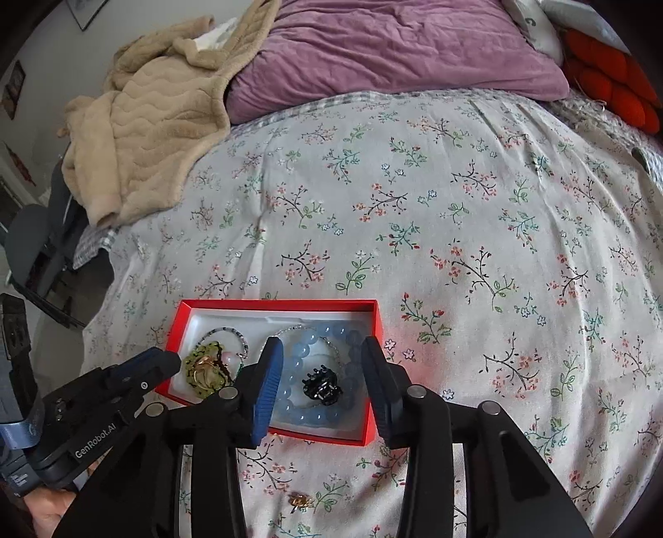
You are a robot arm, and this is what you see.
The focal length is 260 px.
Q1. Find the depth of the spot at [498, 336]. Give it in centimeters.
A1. approx. 16.4 centimeters

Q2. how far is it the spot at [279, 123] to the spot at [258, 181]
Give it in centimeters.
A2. approx. 15.2 centimeters

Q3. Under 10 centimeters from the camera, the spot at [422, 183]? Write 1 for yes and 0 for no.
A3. 0

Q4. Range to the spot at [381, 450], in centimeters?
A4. approx. 15.5 centimeters

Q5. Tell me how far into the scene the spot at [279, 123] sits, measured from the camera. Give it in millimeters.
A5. approx. 386 millimeters

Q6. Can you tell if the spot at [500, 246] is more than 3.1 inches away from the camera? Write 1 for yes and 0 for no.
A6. 1

